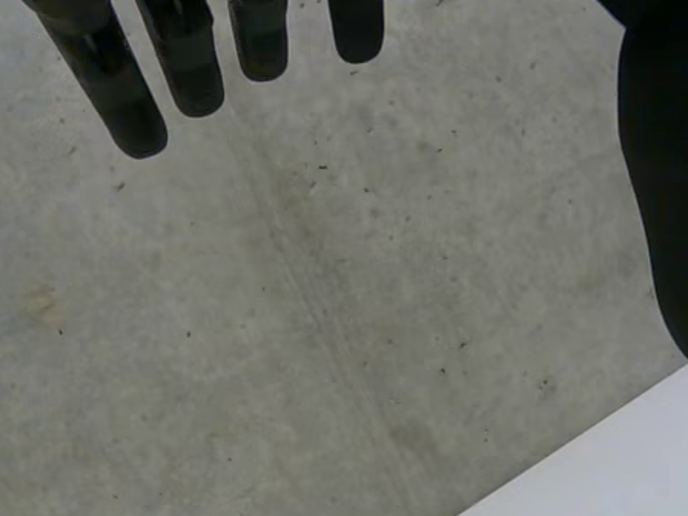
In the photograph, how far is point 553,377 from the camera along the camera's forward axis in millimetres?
723

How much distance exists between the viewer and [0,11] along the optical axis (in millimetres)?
651

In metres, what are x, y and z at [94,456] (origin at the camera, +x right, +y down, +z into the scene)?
(-0.247, 0.198, 0.599)

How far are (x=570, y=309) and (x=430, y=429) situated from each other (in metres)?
0.237

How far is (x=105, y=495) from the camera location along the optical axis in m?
0.595

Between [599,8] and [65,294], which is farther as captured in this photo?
[599,8]

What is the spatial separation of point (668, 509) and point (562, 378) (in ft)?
0.866

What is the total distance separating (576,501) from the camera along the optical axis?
554 millimetres

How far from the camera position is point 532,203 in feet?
2.474

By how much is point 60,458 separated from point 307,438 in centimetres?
24.4

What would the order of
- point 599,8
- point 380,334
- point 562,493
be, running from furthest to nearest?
point 599,8 → point 380,334 → point 562,493

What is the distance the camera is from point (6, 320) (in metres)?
0.603

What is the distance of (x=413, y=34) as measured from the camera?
29.71 inches

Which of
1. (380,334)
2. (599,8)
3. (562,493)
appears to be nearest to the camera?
(562,493)

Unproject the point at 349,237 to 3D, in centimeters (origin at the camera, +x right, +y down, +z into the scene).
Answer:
(0.7, -2.3, 69.4)

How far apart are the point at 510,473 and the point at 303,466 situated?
247 mm

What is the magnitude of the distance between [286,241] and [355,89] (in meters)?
0.203

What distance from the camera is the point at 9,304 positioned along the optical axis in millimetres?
606

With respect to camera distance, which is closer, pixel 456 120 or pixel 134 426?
pixel 134 426

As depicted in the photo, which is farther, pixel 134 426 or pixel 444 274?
pixel 444 274

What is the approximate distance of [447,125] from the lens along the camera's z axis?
745mm

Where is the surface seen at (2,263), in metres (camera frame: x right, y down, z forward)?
(-0.337, 0.006, 0.611)

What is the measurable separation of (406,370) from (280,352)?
145 millimetres
